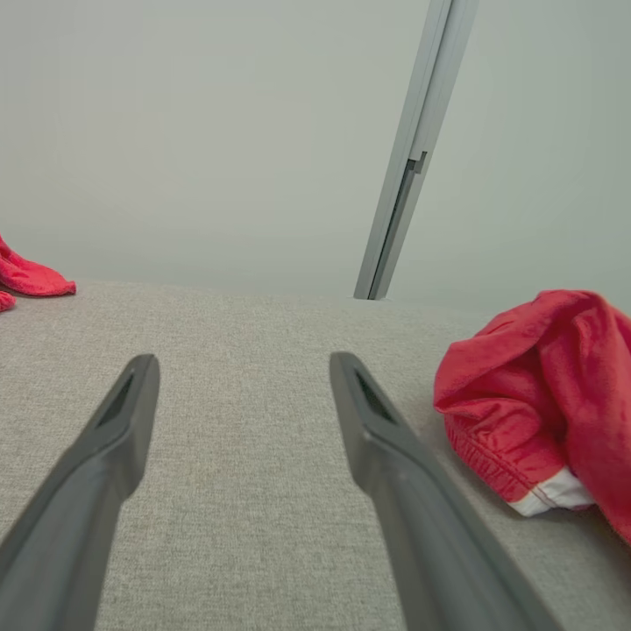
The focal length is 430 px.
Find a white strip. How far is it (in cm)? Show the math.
Pixel: (560, 492)
Opposite edges: (531, 515), (581, 483)
Apparent size = sqrt((581 - 531)^2 + (515 - 483)^2) = 59 px
Physical size ≈ 3.0 cm
Depth = focal length * physical size / apparent size = 430 * 3.0 / 59 = 21.9 cm
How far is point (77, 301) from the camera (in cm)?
38.9
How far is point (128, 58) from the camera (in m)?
0.575
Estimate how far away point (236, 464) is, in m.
0.234
